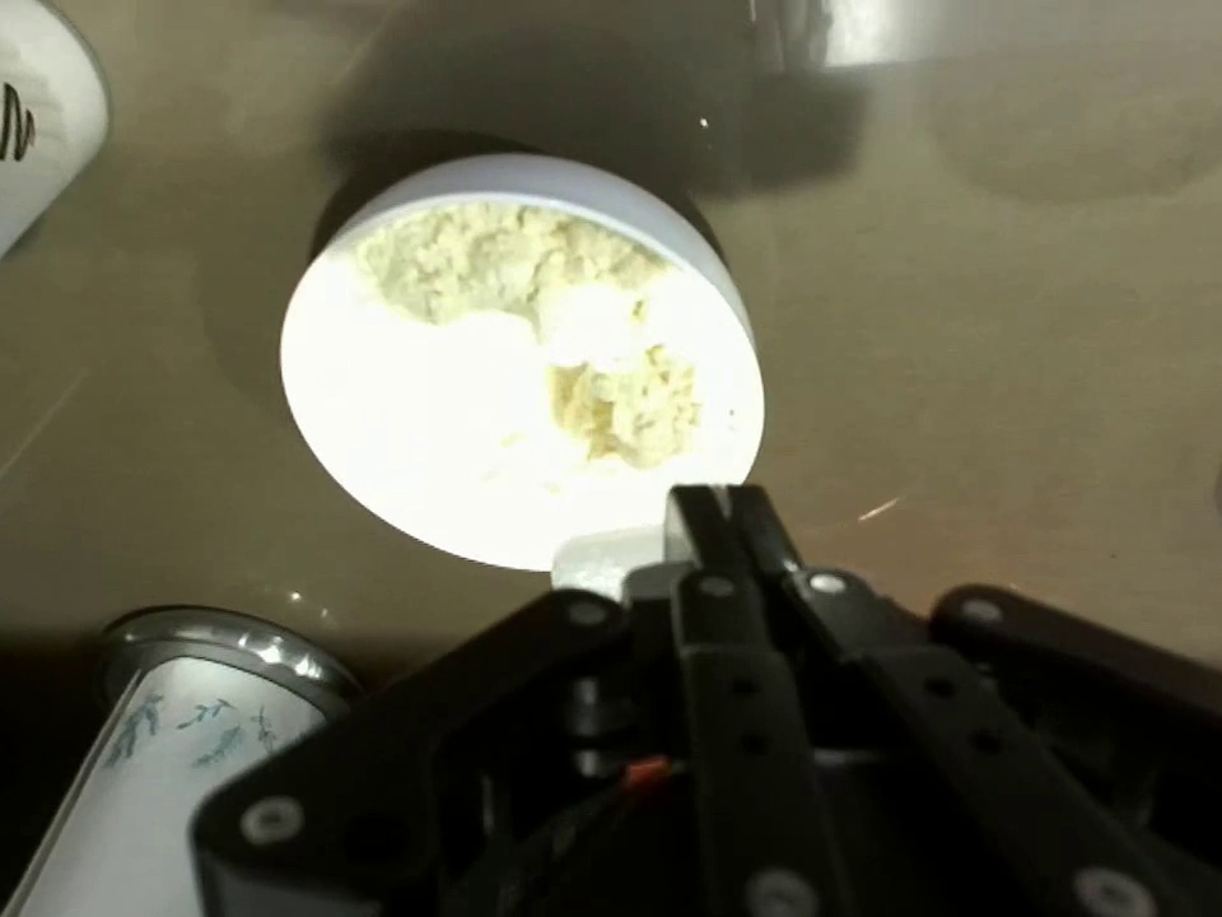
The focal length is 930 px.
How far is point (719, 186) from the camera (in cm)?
32.6
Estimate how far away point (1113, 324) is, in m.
0.342
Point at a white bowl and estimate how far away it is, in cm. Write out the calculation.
Location: (490, 524)
Edges: (307, 442), (727, 272)
Apparent size = sqrt((727 - 307)^2 + (442 - 272)^2) = 453 px
Actual size: about 16.1 cm
Depth = focal length * actual size / apparent size = 930 * 16.1 / 453 = 33.1 cm
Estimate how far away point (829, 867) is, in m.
0.071
